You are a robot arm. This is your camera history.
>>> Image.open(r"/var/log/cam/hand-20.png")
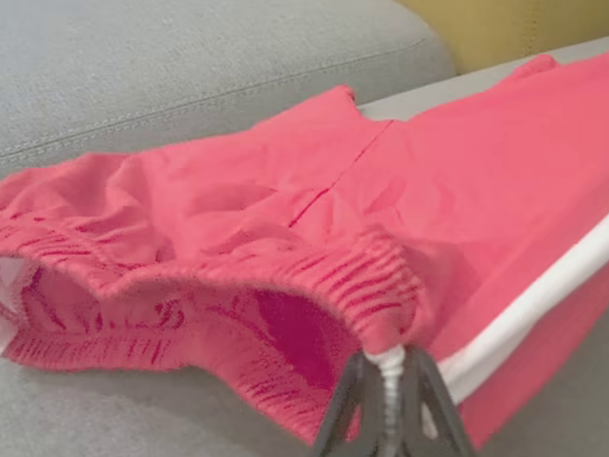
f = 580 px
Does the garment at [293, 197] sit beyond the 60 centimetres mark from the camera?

No.

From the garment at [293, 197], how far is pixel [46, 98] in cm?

31.5 centimetres.

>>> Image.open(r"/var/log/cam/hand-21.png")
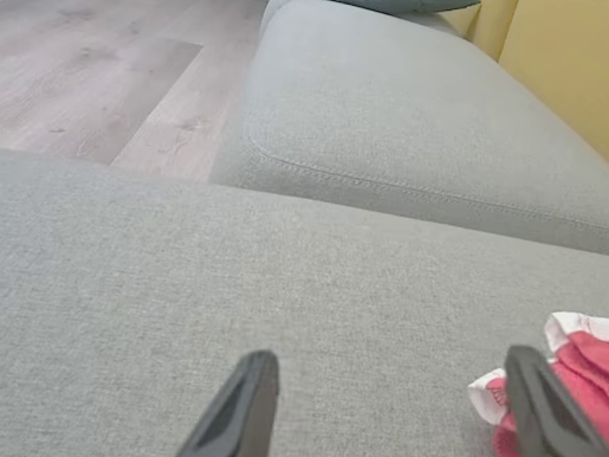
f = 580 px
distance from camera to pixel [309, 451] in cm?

22.3 centimetres.

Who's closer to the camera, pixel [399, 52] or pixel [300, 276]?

Pixel [300, 276].

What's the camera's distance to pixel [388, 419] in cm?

24.3 centimetres.

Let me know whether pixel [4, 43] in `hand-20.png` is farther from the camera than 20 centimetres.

Yes.

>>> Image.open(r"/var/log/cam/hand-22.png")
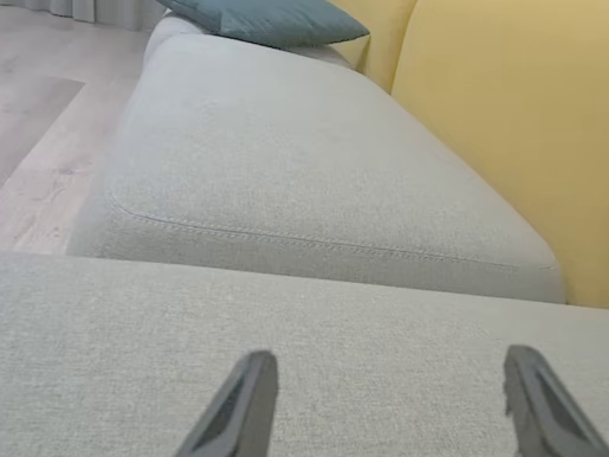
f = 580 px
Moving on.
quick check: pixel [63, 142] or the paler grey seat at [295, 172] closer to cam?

The paler grey seat at [295, 172].

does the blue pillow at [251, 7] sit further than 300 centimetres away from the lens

No.

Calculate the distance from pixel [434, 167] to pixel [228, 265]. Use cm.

39.5 centimetres.

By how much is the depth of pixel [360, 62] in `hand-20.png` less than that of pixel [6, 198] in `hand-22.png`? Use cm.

74.6 centimetres.

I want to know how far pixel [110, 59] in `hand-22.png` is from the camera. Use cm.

278.4 centimetres.

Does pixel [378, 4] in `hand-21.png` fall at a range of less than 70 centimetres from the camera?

No.

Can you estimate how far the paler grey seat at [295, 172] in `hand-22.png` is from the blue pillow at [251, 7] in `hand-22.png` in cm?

110.8 centimetres.

